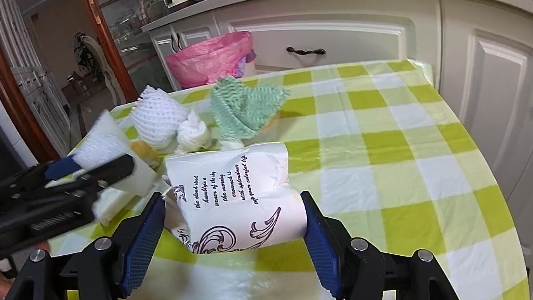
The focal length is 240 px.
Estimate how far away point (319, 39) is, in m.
0.552
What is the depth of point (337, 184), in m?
0.224
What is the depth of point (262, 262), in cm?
18.3
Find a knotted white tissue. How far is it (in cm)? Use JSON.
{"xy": [193, 133], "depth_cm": 32.8}
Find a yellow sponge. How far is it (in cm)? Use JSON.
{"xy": [145, 151], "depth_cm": 30.7}
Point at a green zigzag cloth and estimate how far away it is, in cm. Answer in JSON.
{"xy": [246, 106], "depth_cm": 32.1}
